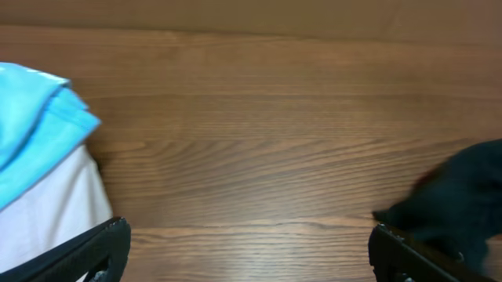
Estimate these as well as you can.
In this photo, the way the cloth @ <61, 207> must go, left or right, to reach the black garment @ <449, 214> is right.
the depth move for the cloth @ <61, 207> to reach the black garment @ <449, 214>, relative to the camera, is farther
